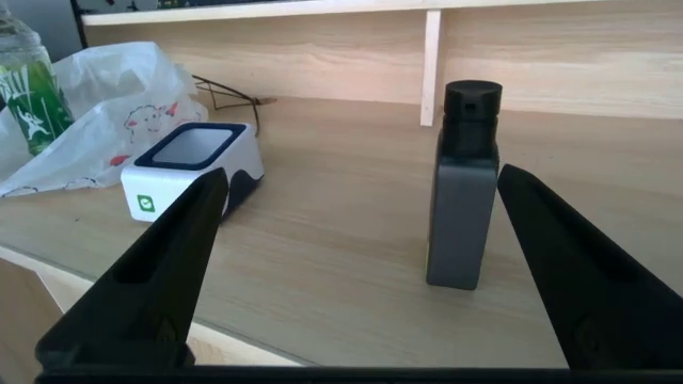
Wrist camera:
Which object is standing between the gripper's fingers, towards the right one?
The dark bottle with a black cap

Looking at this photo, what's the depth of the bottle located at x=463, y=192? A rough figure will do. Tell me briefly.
Depth: 0.19 m.

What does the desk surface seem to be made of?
Light-coloured wood

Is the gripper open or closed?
The gripper is open.

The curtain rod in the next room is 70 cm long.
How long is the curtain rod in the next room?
The curtain rod in the next room is 70 cm long.

